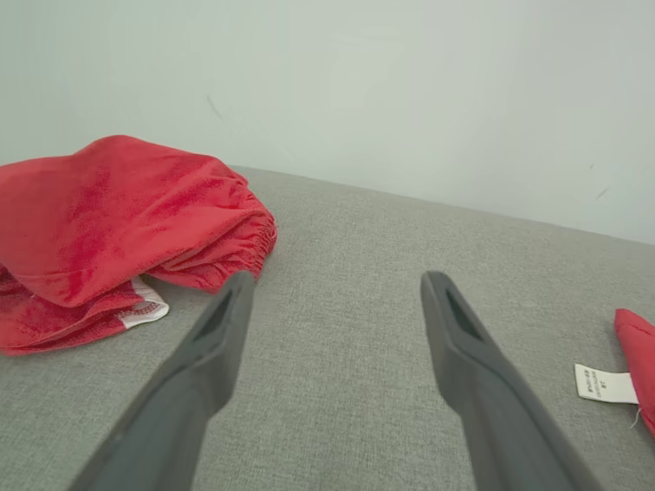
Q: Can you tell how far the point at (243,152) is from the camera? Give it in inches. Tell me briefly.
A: Estimated at 24.4 in.
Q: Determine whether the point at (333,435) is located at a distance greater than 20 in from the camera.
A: no
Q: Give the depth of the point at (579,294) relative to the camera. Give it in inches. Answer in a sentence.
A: It's roughly 12.5 in from the lens.
